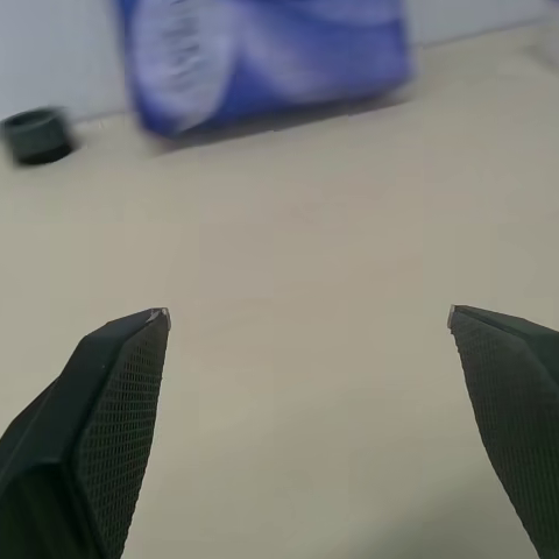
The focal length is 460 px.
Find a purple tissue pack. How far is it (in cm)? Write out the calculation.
Position in the image: (262, 52)
Edge pixels: (125, 68), (410, 68)
Apparent size = 410 - 125 = 285 px
Real size ≈ 25.1 cm
Distance from the camera = focal length * real size / apparent size = 460 * 25.1 / 285 = 40.5 cm
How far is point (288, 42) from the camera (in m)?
0.390
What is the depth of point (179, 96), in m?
0.388
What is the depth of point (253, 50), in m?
0.388
